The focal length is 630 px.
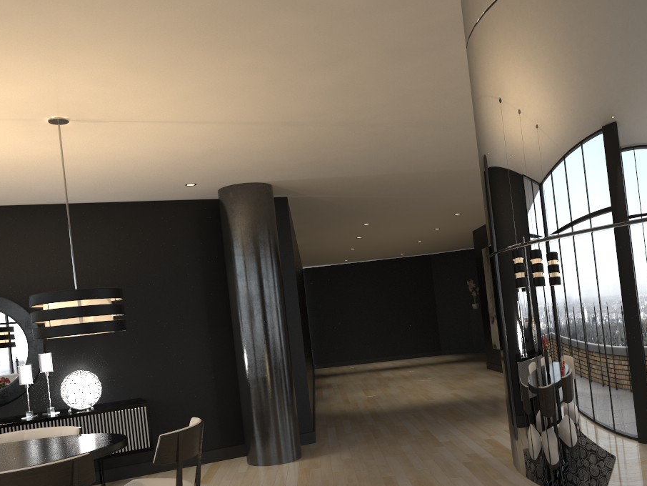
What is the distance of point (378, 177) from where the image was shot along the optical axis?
664cm

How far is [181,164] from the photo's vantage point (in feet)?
17.2

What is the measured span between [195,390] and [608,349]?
5530 millimetres

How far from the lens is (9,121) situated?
12.6 ft

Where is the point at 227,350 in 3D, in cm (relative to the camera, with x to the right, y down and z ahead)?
(-101, 113, 653)

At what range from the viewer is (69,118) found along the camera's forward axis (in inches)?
154

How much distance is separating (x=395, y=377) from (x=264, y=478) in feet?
24.1

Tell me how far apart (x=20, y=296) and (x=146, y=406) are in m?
1.60

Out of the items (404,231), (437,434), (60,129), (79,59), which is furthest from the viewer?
(404,231)

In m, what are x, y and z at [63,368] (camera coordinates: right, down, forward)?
(-2.49, 1.19, 5.88)

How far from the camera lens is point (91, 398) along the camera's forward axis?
5435 millimetres

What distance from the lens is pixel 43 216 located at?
6.04m

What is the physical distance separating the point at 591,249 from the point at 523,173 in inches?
10.5

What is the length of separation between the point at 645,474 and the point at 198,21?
99.6 inches

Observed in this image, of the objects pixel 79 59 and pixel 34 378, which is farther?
pixel 34 378

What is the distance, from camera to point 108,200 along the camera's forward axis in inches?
246

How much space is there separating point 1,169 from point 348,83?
275cm

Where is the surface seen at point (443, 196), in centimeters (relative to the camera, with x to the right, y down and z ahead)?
(155, -58, 828)

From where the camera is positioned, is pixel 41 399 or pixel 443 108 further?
pixel 41 399

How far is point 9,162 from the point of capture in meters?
4.64

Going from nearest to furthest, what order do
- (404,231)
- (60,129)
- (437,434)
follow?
(60,129) < (437,434) < (404,231)

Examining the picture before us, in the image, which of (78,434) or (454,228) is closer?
(78,434)

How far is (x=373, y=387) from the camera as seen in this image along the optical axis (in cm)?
1120
